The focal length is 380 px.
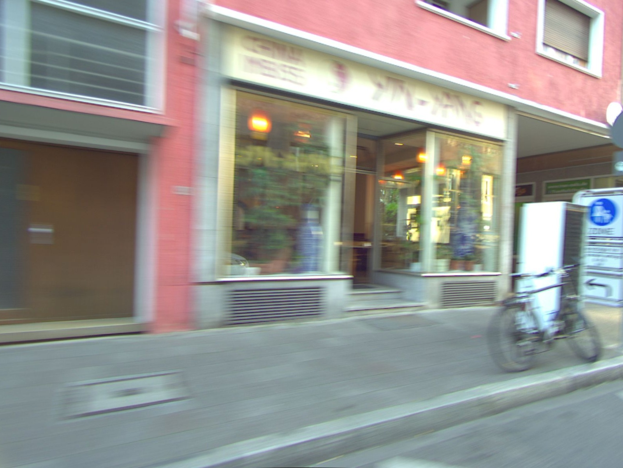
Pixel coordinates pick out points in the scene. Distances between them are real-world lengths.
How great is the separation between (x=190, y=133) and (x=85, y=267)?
2.02 meters

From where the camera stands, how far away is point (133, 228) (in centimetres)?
487

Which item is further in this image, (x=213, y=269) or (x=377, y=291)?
(x=377, y=291)

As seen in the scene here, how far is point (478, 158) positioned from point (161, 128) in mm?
5834

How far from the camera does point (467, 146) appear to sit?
7.38 metres

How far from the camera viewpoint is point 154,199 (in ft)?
15.0

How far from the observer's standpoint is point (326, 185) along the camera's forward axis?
5980 mm

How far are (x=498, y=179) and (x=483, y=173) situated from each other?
336 millimetres

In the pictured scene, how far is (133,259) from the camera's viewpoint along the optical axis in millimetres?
4833

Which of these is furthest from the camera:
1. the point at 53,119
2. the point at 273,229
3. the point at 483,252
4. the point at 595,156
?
the point at 595,156

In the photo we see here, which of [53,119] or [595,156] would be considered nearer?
[53,119]

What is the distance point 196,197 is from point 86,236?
1375mm

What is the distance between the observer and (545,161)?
14225 mm

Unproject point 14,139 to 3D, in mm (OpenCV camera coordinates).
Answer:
(-3297, -1013, 4215)

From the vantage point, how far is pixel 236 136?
222 inches

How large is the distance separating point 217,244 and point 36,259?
6.68 ft

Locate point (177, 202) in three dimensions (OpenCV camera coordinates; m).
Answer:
(-1.69, -0.38, 4.82)

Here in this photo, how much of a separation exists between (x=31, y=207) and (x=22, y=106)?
3.86ft

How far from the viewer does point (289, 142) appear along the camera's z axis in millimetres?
6180

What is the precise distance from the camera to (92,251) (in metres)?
4.64

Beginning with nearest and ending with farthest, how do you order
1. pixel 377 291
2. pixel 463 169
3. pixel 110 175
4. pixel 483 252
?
pixel 110 175
pixel 377 291
pixel 463 169
pixel 483 252

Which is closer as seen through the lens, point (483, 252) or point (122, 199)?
point (122, 199)

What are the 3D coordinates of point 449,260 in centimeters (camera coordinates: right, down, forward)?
(264, 48, 737)
